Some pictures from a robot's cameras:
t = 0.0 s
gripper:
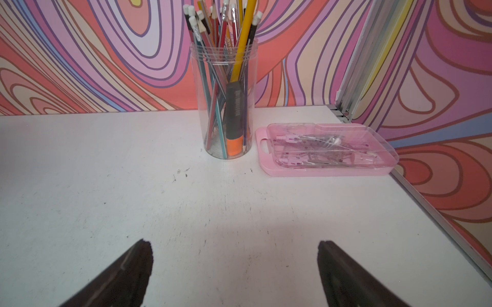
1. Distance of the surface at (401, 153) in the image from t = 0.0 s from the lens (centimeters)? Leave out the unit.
32.2
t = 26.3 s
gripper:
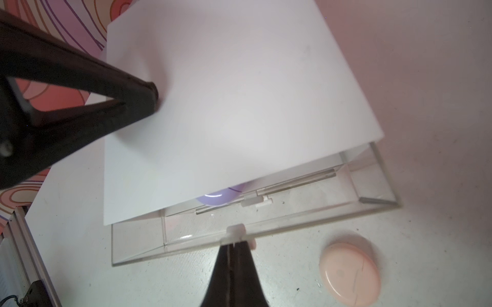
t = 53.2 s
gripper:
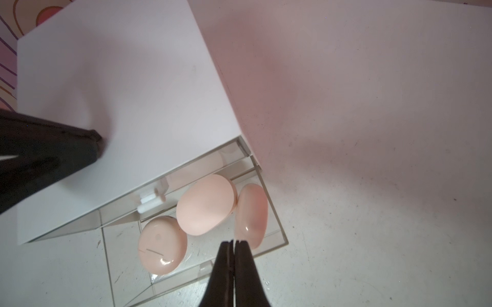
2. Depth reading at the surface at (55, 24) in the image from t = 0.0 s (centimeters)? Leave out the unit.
32.6
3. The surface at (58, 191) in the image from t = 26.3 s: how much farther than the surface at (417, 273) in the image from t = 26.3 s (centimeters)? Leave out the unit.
22.4
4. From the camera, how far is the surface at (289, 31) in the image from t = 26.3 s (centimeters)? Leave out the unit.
9.4
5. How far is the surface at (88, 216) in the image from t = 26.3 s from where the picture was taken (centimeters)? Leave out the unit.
33.1
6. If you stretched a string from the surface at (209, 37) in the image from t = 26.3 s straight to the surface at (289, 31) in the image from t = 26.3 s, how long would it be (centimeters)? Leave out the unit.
5.2
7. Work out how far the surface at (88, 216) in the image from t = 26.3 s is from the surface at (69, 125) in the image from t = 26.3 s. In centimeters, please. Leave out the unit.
33.1
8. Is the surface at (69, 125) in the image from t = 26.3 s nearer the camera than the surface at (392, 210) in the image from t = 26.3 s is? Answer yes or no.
Yes.
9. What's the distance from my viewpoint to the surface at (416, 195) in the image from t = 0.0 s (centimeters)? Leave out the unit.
26.2
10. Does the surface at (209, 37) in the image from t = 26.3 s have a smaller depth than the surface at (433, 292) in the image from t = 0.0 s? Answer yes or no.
Yes.
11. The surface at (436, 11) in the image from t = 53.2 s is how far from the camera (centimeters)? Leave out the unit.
22.3
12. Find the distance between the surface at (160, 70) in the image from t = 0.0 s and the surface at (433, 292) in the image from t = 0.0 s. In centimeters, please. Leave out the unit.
51.8
